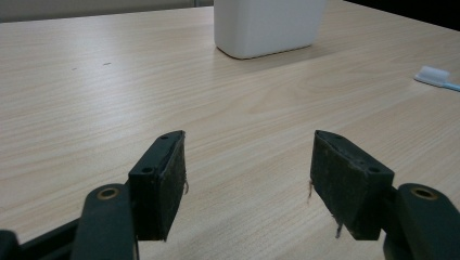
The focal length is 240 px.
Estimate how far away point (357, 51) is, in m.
0.345
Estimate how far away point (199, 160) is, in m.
0.162
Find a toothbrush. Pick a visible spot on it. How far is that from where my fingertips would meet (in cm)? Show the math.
Where the fingertips would meet: pixel (250, 145), depth ~ 11.4 cm
Toothbrush: pixel (432, 76), depth ~ 27.7 cm
Ahead = object depth - fingertip depth = 27.7 - 11.4 = 16.3 cm
Right of the fingertips ~ 23.0 cm
Down from the fingertips ~ -7.1 cm
Distance = sqrt(ahead**2 + right**2 + down**2) = sqrt(16.3**2 + 23.0**2 + (-7.1)**2) = 29.1 cm
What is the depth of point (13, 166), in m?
0.147
